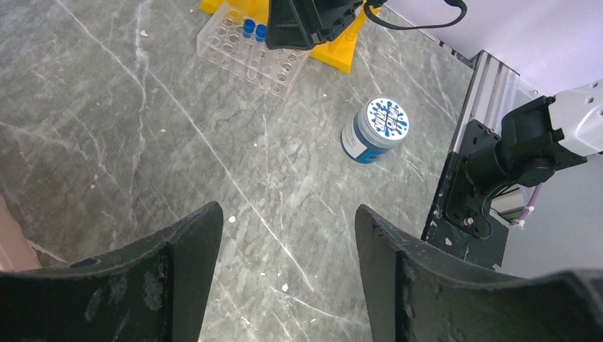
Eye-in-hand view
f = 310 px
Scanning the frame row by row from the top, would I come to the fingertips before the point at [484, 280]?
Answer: Yes.
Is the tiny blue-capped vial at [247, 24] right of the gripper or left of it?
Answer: Pretty sure it's left.
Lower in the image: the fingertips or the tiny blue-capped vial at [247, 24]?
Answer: In the image, the fingertips appear lower than the tiny blue-capped vial at [247, 24].
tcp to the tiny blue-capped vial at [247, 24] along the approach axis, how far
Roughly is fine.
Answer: Approximately 10in.
